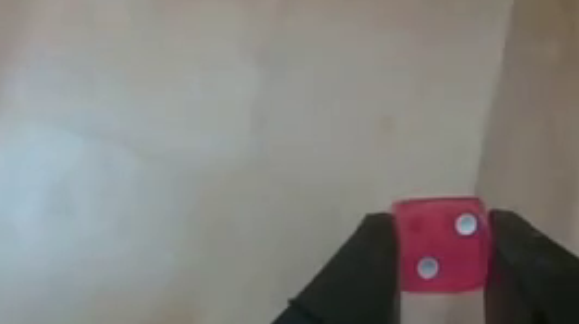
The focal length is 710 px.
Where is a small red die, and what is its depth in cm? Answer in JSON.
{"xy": [438, 242], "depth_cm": 10.2}
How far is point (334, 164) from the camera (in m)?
0.131
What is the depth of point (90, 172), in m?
0.124
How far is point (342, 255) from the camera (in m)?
0.089
